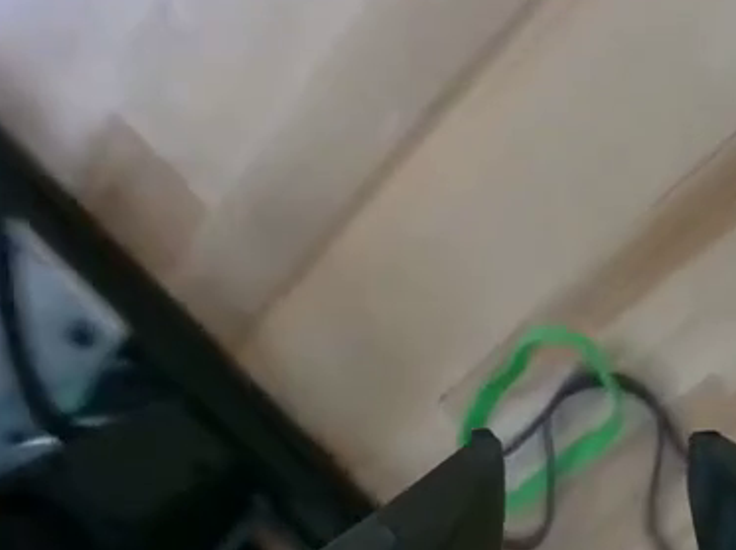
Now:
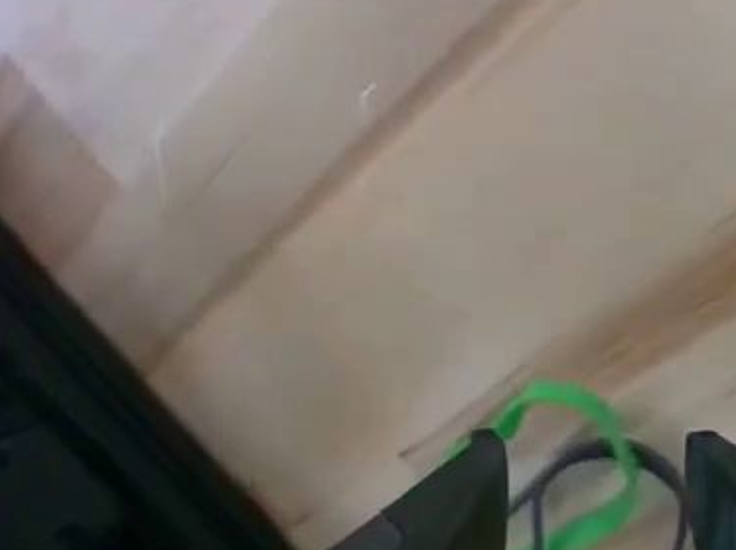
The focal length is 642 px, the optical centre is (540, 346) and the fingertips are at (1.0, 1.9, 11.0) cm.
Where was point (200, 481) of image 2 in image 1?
[284, 435]
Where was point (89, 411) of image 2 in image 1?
[199, 383]
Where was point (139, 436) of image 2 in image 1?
[236, 401]
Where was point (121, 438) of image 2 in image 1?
[224, 403]
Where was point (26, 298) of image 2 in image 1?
[146, 301]
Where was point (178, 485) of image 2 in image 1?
[268, 438]
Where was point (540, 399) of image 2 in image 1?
[543, 343]
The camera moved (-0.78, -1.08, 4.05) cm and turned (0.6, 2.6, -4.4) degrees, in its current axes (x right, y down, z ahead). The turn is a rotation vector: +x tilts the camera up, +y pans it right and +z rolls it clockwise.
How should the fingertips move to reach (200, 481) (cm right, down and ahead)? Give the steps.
In image 1: (284, 435)
Lens distortion: small
Without the rotation = (284, 435) rotated by (-0.6, -2.6, 4.4) degrees = (243, 422)
Disparity in y = 422 − 481 = -59 px
Pixels from centre = 422 − 346 = 76 px
Depth = (focal length × move down − pixels from centre × move ahead) ÷ disparity = (642 × (-1.08) − 76 × 4.05) ÷ (-59) = (-693.36 − 307.8) ÷ (-59) = -1001.16 ÷ (-59) = 17.0 cm
Right of the camera = (x − centre x) × depth ÷ focal length = (200 − 540) × 17.0 ÷ 642 = -9.0 cm
Down from the camera = (y − centre y) × depth ÷ focal length = (481 − 346) × 17.0 ÷ 642 = 3.6 cm
Offset = (right, down, depth) − fingertips = (-9.0, 3.6, 17.0) − (1.0, 1.9, 11.0) = (-10.0, 1.7, 6.0) cm
Between the fingers? no
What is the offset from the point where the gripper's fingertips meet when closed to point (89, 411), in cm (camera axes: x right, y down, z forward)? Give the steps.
In image 1: (199, 383)
Lens distortion: small
Without the rotation = (199, 383) rotated by (-0.6, -2.6, 4.4) degrees = (158, 363)
Disparity in x = 158 − 89 = 69 px
Pixels from centre = 158 − 540 = -382 px
Depth = (focal length × move right − pixels from centre × move ahead) ÷ disparity = (642 × (-0.78) − (-382) × 4.05) ÷ 69 = (-500.76 − (-1547.1)) ÷ 69 = 1046.34 ÷ 69 = 15.2 cm
Right of the camera = (x − centre x) × depth ÷ focal length = (89 − 540) × 15.2 ÷ 642 = -10.7 cm
Down from the camera = (y − centre y) × depth ÷ focal length = (411 − 346) × 15.2 ÷ 642 = 1.5 cm
Offset = (right, down, depth) − fingertips = (-10.7, 1.5, 15.2) − (1.0, 1.9, 11.0) = (-11.7, -0.4, 4.2) cm
Between the fingers? no
